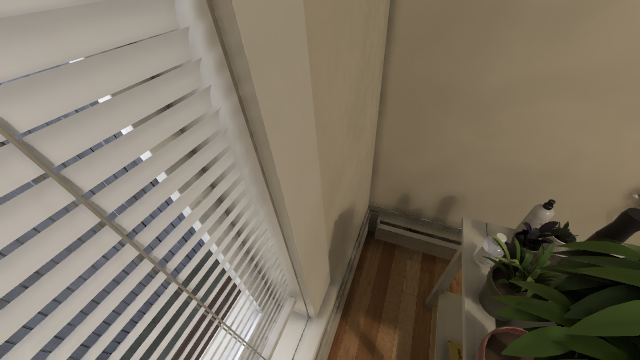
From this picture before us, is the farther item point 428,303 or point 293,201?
point 428,303

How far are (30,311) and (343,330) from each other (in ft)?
4.445

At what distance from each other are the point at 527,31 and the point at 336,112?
70.1cm

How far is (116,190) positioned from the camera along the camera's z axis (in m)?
0.178

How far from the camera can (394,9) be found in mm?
817

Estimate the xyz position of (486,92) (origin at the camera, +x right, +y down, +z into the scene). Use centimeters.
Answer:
(61.8, -32.5, 87.4)

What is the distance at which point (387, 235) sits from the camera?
1.522m

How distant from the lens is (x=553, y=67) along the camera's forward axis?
2.487ft

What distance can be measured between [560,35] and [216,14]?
3.278 ft

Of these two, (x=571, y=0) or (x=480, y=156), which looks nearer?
(x=571, y=0)

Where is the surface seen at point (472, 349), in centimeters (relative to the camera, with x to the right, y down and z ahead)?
(37.8, 42.0, 58.4)

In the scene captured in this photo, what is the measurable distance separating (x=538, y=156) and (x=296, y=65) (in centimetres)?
112.6

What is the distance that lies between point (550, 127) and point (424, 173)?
0.492m

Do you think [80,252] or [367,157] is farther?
[367,157]

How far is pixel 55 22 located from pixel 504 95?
1118mm

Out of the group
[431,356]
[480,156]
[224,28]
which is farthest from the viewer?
[431,356]

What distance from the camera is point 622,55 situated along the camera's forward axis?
2.244ft

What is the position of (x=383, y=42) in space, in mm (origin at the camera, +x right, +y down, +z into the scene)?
(230, -499, 855)

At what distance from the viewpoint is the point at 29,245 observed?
0.138 meters

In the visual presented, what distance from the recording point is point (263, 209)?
1.226 ft

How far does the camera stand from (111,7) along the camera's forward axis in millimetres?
148

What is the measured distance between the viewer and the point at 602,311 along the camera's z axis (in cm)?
24.4

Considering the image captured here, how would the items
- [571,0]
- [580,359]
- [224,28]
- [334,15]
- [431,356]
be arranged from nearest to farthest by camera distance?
[224,28] → [580,359] → [334,15] → [571,0] → [431,356]
